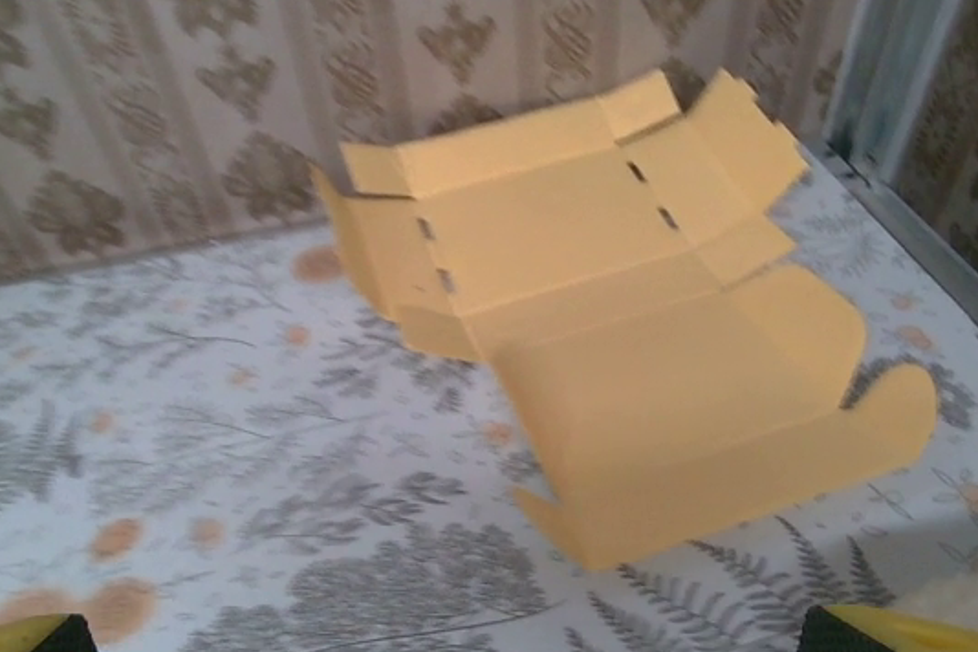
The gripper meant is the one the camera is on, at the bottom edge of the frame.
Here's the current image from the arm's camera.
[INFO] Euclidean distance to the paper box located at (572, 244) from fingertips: 37.1 cm
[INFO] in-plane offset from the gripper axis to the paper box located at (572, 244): right 8.2 cm, then down 4.3 cm
